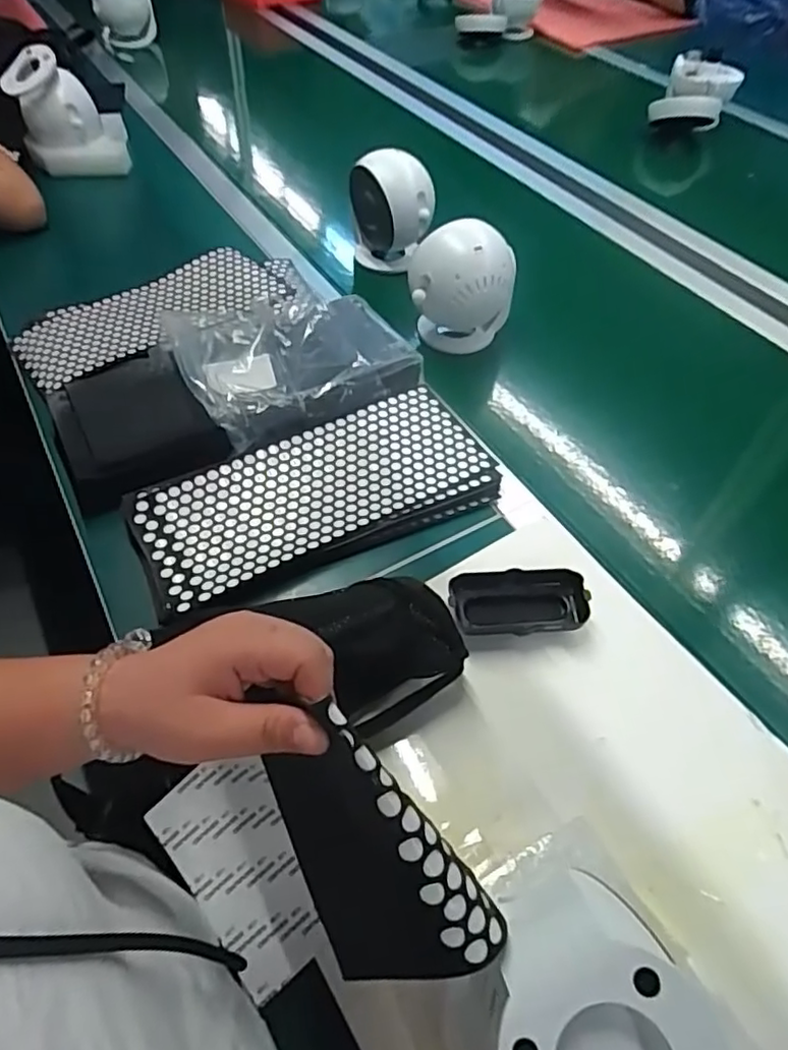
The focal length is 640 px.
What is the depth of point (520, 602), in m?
0.509
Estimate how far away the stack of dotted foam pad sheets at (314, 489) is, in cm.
59.1
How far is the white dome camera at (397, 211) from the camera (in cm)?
82.9
